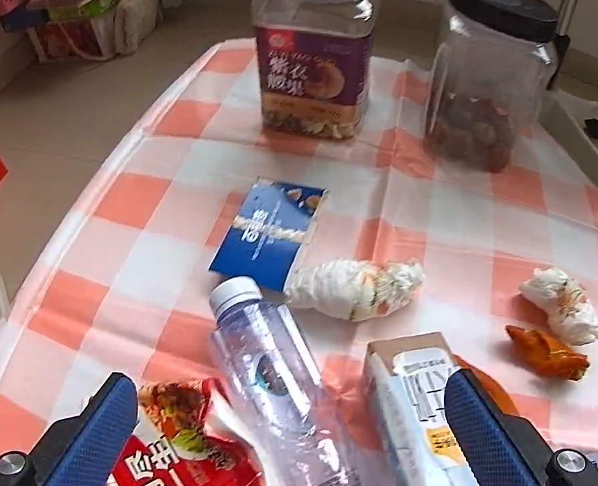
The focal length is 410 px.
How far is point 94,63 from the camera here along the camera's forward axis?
1021 millimetres

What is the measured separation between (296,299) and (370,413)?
0.087 meters

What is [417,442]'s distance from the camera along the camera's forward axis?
174 millimetres

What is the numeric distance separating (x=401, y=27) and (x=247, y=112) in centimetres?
91.7

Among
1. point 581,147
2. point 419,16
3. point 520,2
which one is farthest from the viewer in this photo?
point 419,16

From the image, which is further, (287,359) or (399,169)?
(399,169)

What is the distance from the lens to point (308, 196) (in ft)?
1.028

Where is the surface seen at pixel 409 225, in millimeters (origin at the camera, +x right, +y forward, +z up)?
(87, 317, 14)

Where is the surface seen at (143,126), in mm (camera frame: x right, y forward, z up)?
(-162, 401, 124)

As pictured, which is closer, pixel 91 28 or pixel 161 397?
pixel 161 397

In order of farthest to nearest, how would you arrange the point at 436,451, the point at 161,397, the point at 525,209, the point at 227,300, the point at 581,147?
the point at 581,147
the point at 525,209
the point at 227,300
the point at 161,397
the point at 436,451

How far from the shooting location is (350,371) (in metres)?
0.251

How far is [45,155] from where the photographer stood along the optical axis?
0.795 m

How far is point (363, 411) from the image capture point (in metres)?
0.237

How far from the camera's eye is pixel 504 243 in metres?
0.309

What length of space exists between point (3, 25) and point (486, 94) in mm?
1361

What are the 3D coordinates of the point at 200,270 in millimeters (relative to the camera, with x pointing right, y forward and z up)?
(-73, 299, -20)

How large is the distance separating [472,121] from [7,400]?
1.440 feet

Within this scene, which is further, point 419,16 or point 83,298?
point 419,16

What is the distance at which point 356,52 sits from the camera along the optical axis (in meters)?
0.295

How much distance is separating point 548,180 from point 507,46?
15.4cm

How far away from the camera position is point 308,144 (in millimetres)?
374

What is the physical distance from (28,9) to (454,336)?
1.257m
